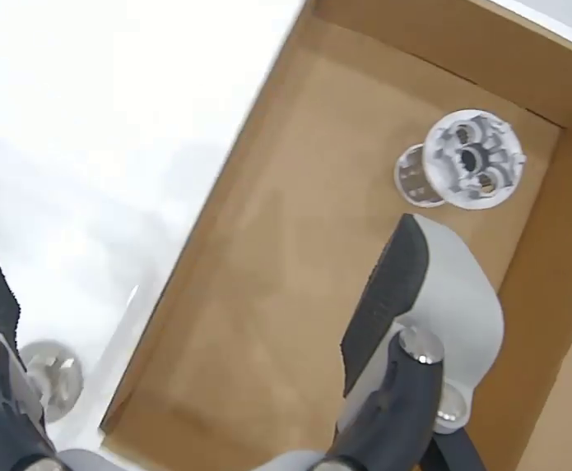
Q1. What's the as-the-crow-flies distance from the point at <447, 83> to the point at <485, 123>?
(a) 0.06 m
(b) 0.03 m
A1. (a)

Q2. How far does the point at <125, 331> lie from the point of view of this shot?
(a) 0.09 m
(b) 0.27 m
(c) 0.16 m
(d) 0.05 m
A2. (b)

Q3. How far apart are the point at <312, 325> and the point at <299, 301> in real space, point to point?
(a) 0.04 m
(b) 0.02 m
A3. (b)

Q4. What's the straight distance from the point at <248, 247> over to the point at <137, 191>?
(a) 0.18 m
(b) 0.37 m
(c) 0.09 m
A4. (c)

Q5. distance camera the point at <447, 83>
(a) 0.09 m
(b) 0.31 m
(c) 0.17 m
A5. (b)

